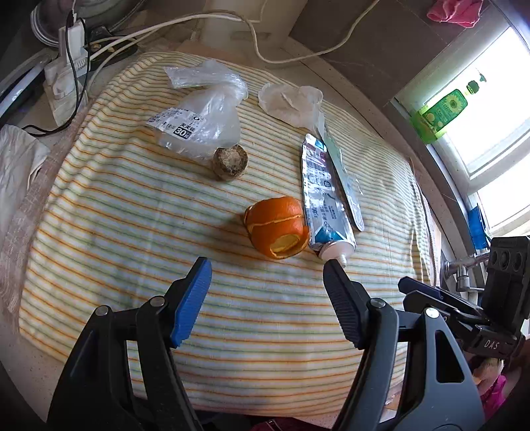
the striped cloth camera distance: 142 mm
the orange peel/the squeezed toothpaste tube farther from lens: The squeezed toothpaste tube
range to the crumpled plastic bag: 186 mm
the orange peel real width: 48 mm
